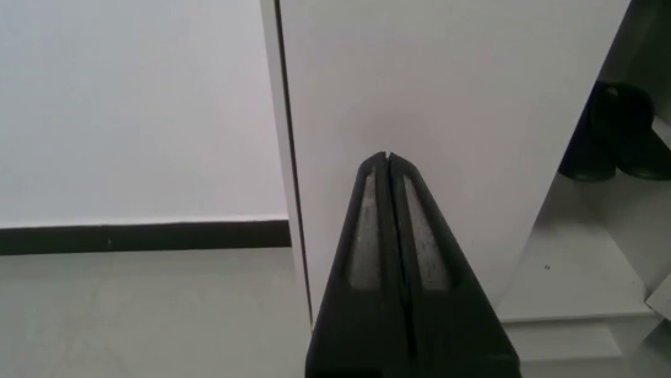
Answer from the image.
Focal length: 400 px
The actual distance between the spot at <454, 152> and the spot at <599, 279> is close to thirty-eight centimetres.
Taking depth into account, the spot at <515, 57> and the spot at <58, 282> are seventy-eight centimetres apart.
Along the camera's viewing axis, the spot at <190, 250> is seventy-four centimetres out.
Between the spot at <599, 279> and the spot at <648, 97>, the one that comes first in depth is the spot at <648, 97>.
